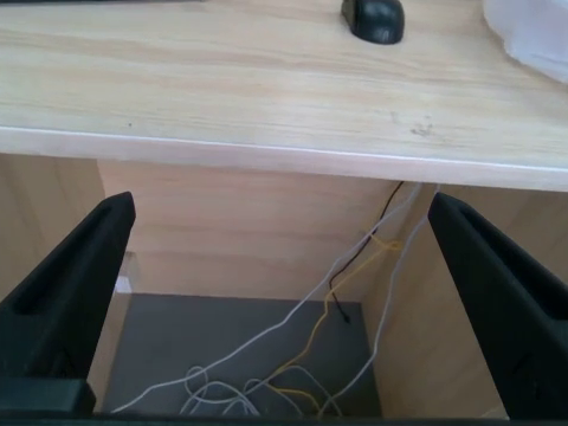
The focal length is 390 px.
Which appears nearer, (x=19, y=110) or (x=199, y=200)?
(x=19, y=110)

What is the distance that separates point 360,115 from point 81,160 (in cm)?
65.6

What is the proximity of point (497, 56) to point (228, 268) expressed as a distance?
87.7 cm

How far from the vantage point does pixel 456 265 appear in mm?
122

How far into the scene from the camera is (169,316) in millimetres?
1133

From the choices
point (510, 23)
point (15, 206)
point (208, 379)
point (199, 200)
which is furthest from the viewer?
point (208, 379)

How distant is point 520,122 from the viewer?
306 millimetres

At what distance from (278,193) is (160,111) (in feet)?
2.237

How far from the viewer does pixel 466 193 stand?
0.775 meters

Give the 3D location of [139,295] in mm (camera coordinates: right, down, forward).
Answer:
(-448, 254, 1156)

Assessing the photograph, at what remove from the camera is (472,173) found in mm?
261

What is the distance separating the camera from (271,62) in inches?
12.76

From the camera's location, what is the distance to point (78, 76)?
0.269 m

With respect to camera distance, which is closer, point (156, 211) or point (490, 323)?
point (490, 323)

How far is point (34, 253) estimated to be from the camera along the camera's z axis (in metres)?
0.590

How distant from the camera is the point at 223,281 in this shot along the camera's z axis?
45.82 inches

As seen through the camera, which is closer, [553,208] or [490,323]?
[490,323]

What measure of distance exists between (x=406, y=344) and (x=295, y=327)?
34.4 cm

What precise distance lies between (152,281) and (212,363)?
306 mm

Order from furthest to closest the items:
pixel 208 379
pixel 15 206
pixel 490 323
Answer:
pixel 208 379 → pixel 15 206 → pixel 490 323

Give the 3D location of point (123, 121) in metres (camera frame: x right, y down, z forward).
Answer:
(-0.101, -0.057, 0.236)

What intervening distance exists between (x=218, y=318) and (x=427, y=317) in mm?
594

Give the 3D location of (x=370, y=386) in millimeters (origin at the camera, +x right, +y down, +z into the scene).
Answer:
(245, 496, 1115)
